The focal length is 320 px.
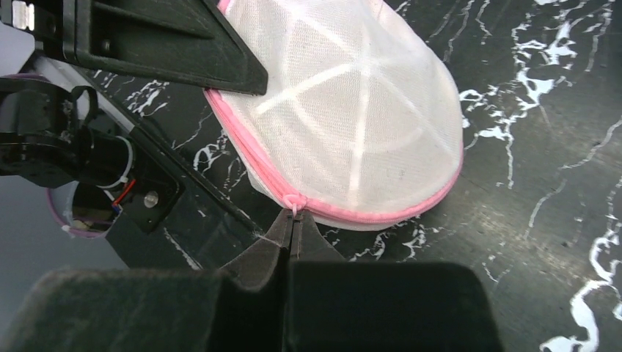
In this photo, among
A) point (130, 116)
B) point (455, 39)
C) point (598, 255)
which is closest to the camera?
point (598, 255)

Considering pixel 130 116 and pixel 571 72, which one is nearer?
pixel 571 72

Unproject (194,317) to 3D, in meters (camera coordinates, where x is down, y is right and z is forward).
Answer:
(0.013, -0.011, 0.030)

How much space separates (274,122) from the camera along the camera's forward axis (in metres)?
0.158

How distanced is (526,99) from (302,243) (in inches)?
9.99

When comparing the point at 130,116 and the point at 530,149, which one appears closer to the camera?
the point at 530,149

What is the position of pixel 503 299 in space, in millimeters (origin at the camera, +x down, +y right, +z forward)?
(89, 142, 233)

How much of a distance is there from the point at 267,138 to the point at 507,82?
225 mm

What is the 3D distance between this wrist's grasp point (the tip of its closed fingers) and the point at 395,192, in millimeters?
58

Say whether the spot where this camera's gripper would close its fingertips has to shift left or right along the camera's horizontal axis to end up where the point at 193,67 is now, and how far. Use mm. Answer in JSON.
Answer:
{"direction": "left", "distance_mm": 50}

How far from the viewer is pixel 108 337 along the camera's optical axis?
2.9 centimetres

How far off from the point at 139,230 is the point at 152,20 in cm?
28.8

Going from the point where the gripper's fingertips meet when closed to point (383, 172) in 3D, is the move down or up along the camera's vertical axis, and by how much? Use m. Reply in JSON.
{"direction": "up", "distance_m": 0.021}

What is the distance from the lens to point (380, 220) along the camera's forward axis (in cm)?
16.6

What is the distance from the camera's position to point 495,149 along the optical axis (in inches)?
10.15

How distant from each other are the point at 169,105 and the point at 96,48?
0.272 m

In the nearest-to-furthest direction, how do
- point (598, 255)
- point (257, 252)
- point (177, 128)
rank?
point (257, 252)
point (598, 255)
point (177, 128)

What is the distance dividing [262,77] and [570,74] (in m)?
0.251

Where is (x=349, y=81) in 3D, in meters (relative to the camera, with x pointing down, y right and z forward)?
(-0.050, 0.019, 0.162)

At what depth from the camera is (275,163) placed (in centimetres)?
15.4

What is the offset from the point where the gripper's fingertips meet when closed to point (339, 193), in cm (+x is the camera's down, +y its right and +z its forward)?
(-1.0, 2.2, 0.9)

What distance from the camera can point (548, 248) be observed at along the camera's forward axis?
0.758 feet

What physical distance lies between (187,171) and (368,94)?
0.867ft

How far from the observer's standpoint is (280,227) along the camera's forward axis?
0.116m

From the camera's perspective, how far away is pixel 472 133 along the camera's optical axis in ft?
0.874

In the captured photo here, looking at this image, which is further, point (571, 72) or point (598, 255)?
point (571, 72)

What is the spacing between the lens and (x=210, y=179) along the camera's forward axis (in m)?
0.346
